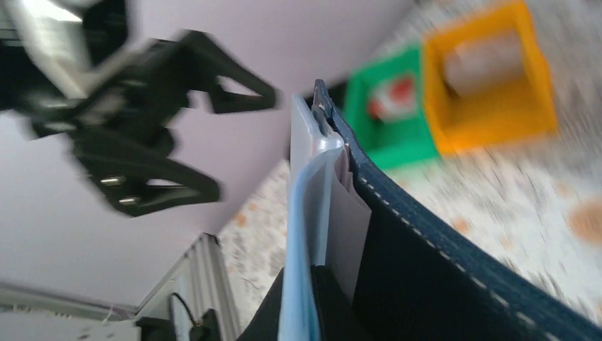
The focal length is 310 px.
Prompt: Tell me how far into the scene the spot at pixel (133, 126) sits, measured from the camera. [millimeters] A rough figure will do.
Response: 206 mm

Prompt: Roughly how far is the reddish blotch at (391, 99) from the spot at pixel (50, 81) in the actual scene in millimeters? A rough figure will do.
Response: 425 mm

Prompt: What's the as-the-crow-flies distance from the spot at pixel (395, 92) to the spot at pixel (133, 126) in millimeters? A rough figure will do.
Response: 396 mm

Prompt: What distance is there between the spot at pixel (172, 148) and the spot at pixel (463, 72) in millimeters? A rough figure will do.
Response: 383 mm

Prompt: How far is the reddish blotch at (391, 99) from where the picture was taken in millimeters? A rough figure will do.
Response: 483 mm

